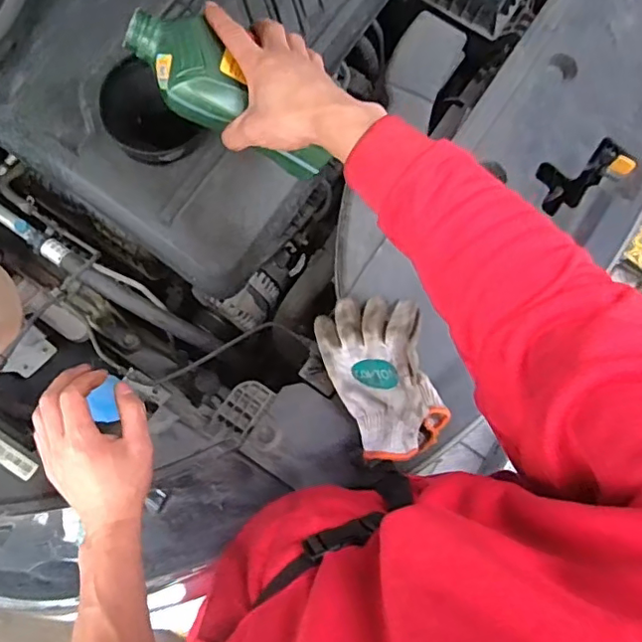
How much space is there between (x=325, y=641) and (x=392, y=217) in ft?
1.003

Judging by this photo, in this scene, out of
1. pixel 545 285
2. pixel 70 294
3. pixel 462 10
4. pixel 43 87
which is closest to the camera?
pixel 545 285

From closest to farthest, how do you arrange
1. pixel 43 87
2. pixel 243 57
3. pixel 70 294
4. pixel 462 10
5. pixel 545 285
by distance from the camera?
pixel 545 285 → pixel 243 57 → pixel 43 87 → pixel 70 294 → pixel 462 10

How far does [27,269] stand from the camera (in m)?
0.772

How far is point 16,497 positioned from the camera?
564 millimetres

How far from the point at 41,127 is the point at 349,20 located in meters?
0.424

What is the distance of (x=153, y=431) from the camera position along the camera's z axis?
63.1 centimetres

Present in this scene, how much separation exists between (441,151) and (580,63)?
0.498m

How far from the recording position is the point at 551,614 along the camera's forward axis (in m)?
0.253

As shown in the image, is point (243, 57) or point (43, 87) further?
point (43, 87)

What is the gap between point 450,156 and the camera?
0.433 m

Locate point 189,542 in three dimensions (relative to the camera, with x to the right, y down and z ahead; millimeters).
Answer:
(-153, 252, 623)

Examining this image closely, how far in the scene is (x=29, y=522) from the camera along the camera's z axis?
56.2 cm

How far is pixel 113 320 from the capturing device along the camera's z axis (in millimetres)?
843

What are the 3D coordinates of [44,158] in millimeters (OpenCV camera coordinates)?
(-331, -194, 630)

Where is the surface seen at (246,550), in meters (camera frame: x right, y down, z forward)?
(-0.077, 0.229, 0.552)

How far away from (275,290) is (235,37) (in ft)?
1.486

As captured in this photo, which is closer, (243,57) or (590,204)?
(243,57)

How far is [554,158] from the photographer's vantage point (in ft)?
2.536

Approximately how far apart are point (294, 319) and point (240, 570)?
370mm

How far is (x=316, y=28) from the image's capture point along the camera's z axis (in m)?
0.735

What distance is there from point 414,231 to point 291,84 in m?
0.168

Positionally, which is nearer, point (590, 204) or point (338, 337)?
point (338, 337)
